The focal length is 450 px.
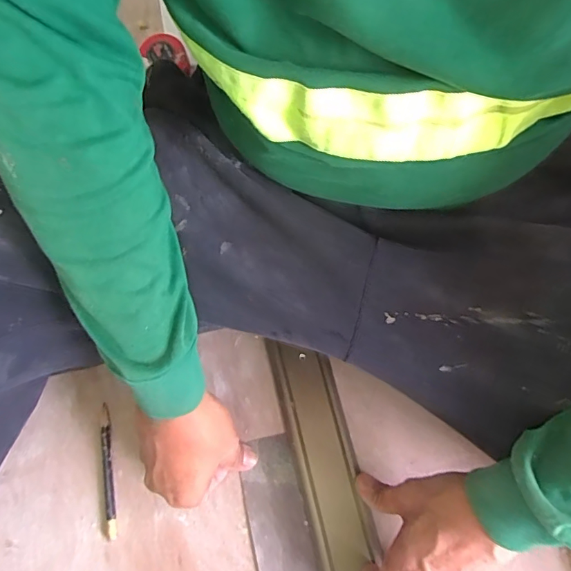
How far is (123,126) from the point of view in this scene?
0.26 m

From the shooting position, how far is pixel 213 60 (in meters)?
0.27

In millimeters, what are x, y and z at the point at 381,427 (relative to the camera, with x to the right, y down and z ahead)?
(99, 146, 468)

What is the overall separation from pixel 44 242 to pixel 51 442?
0.28m

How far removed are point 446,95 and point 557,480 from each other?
0.846ft

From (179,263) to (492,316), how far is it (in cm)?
23.8

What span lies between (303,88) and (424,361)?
0.22 metres

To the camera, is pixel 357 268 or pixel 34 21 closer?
pixel 34 21

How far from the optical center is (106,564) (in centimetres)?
42.3

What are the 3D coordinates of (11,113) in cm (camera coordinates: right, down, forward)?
(-13.4, -8.4, 22.3)

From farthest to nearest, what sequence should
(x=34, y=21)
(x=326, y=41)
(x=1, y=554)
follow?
(x=1, y=554), (x=326, y=41), (x=34, y=21)

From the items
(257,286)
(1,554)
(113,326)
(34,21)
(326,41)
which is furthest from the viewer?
(1,554)

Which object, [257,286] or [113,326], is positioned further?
[257,286]

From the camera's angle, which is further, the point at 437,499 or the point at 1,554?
the point at 1,554

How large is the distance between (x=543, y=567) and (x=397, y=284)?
0.31 meters

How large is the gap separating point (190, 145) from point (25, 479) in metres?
0.36

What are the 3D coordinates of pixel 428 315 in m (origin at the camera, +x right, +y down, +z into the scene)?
(0.110, 0.023, 0.349)

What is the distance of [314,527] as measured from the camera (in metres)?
0.43

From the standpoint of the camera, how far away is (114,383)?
0.48m

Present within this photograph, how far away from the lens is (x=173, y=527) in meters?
0.43

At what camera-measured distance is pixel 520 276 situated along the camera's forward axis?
34.4 cm

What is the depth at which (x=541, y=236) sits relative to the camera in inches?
13.62

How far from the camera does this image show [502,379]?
0.34 meters
